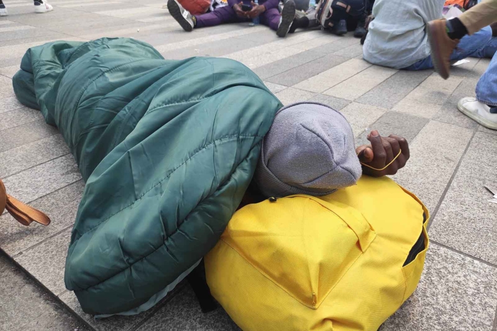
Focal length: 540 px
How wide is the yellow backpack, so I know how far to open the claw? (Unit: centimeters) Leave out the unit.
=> 26.0
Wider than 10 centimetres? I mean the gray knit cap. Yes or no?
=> Yes
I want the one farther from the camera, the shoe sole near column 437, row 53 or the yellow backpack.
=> shoe sole
